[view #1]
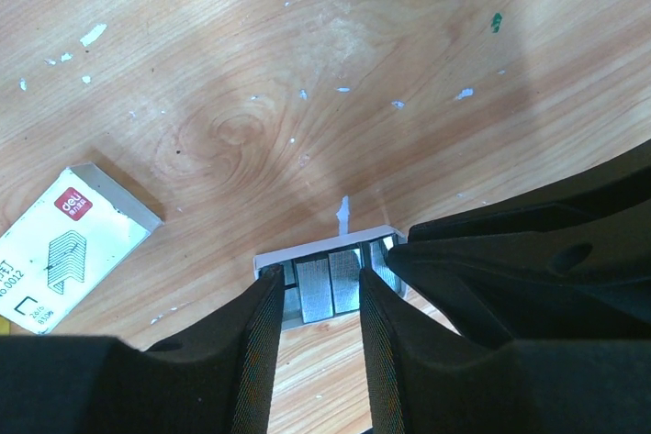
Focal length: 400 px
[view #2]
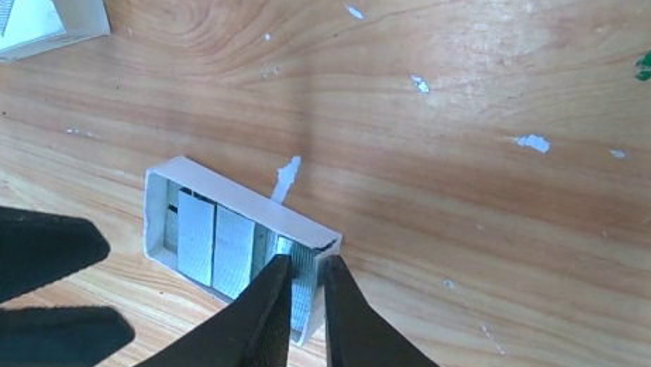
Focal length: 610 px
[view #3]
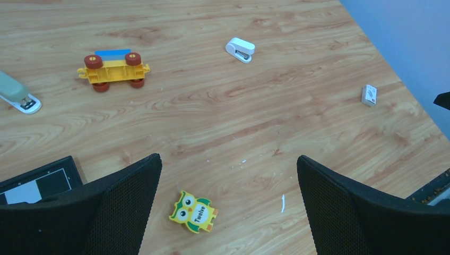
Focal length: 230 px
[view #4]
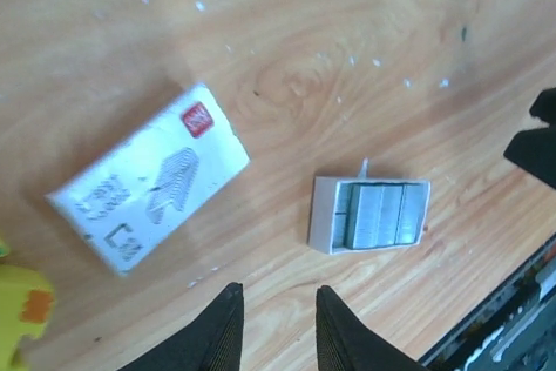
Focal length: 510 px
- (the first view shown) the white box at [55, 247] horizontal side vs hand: Left.
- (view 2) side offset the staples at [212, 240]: Left 26 mm.
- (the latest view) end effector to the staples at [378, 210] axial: 61 mm.
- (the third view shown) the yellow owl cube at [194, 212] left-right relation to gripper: Left.
